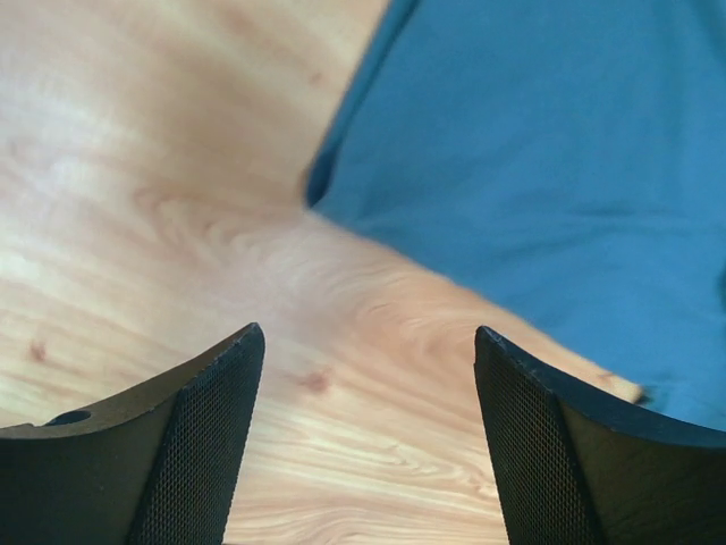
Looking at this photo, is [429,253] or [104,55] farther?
[429,253]

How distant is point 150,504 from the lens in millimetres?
74

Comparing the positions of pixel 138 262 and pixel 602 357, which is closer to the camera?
pixel 138 262

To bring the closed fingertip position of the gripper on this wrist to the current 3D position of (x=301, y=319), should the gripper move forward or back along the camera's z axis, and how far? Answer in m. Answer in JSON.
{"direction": "forward", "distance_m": 0.082}

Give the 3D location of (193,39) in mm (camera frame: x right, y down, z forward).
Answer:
(-69, -92, 170)

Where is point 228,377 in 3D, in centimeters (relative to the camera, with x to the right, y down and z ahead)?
(-3.6, 2.6, 11.3)

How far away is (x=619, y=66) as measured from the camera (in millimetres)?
261

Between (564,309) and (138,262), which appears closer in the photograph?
(138,262)

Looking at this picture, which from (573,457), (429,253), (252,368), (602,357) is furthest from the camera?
(602,357)

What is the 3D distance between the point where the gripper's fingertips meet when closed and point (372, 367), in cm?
11.8

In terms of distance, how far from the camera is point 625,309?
0.346 m

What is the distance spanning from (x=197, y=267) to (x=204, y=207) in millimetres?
28

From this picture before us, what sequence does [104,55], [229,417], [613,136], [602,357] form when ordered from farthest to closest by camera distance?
[602,357] → [613,136] → [104,55] → [229,417]

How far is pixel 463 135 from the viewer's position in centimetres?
23.3

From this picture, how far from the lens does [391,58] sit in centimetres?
20.3

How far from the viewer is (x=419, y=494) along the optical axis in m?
0.321

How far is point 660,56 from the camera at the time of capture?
272 millimetres

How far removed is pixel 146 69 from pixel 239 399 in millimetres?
131

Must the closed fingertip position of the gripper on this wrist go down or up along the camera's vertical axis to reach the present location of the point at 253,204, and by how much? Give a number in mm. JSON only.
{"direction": "up", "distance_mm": 53}

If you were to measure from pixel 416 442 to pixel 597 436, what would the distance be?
248 millimetres

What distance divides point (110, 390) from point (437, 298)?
0.176 metres

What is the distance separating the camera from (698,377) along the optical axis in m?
0.437

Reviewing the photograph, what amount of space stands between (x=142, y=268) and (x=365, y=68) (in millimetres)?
133

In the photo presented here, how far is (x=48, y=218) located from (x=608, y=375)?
0.396 metres

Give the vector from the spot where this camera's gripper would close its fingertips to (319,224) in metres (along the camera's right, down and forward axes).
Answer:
(-0.024, -0.046, 0.068)

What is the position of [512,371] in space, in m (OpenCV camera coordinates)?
(0.035, 0.024, 0.109)

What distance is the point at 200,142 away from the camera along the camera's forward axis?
18.3cm
